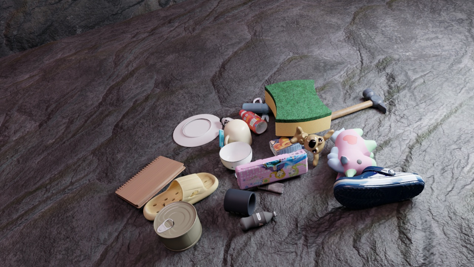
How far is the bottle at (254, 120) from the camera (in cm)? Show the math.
Edges: (239, 110), (264, 130)
Actual size ≈ 12.6 cm
Size in the image = √((264 - 239)² + (130 - 110)²) = 32 px
Focal length ≈ 340 px
Distance from the camera = focal length × actual size / size in the image = 340 × 12.6 / 32 = 133.9 cm
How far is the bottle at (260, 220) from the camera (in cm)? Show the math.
Edges: (240, 225), (276, 213)
Actual size ≈ 10.9 cm
Size in the image = √((276 - 240)² + (225 - 213)²) = 38 px
Distance from the camera = focal length × actual size / size in the image = 340 × 10.9 / 38 = 97.5 cm
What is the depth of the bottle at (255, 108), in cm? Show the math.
Edges: (242, 108), (269, 108)
Actual size ≈ 11.2 cm
Size in the image = 269 - 242 = 27 px
Distance from the camera = focal length × actual size / size in the image = 340 × 11.2 / 27 = 141.0 cm
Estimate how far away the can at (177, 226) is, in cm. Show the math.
Edges: (178, 201), (178, 251)
Actual size ≈ 14.6 cm
Size in the image = 251 - 201 = 50 px
Distance from the camera = focal length × actual size / size in the image = 340 × 14.6 / 50 = 99.3 cm
